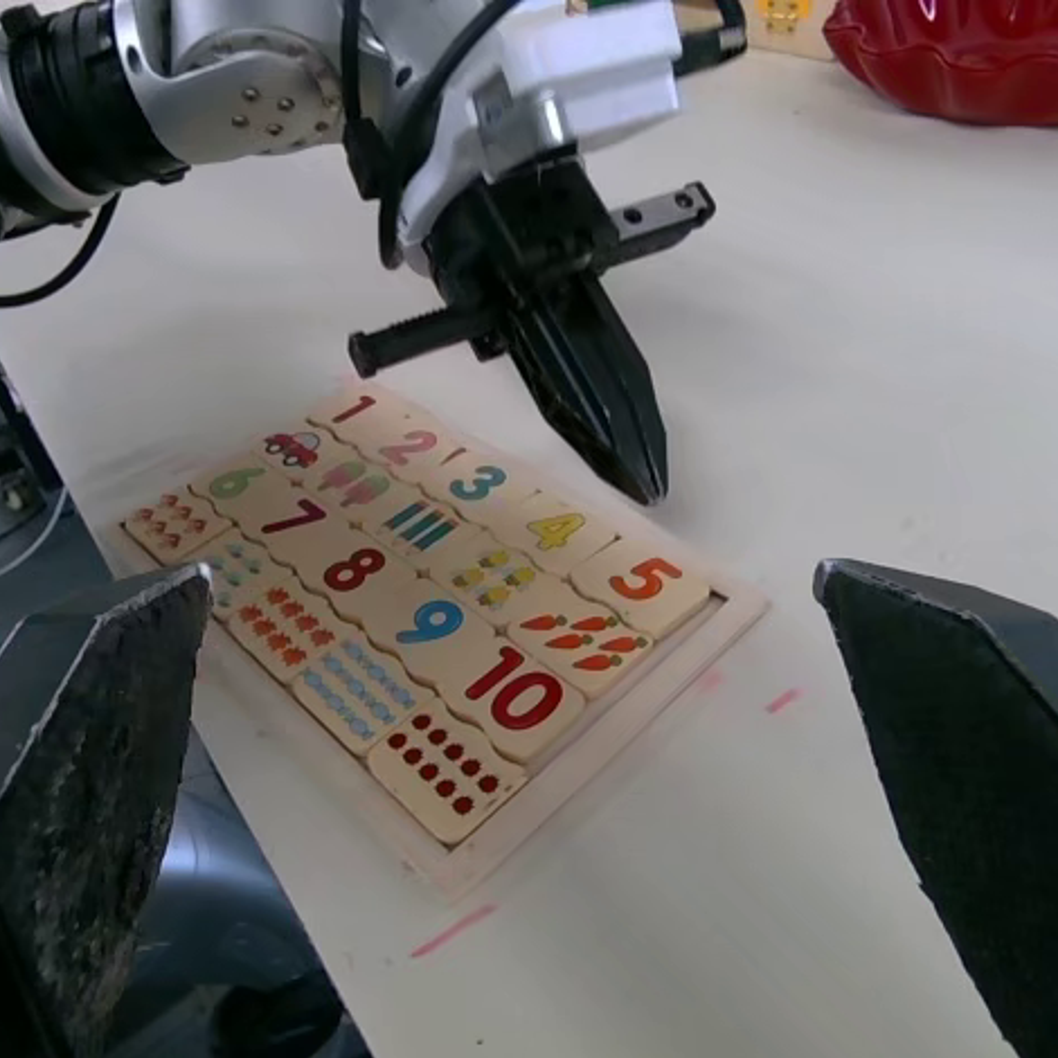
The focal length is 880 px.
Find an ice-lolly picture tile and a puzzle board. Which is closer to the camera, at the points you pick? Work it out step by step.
Ice-lolly picture tile: pixel (437, 764), depth: about 23.2 cm
Puzzle board: pixel (471, 629), depth: about 26.3 cm
Compare the depths: 23.2 < 26.3
Closer to the camera: ice-lolly picture tile
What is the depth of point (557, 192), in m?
0.25
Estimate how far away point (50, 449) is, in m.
0.38
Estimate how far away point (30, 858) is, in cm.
6.1
